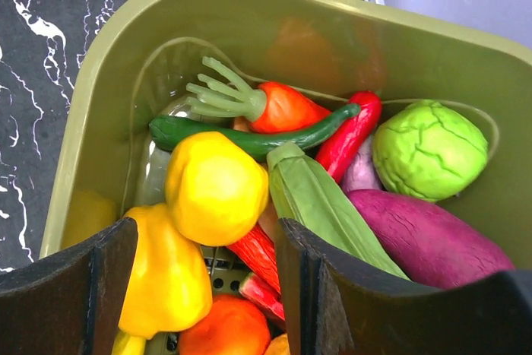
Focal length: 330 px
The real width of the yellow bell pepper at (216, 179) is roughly 6.7cm.
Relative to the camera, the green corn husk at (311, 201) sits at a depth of 19.3cm.
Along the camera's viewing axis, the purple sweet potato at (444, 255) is 18.9cm out.
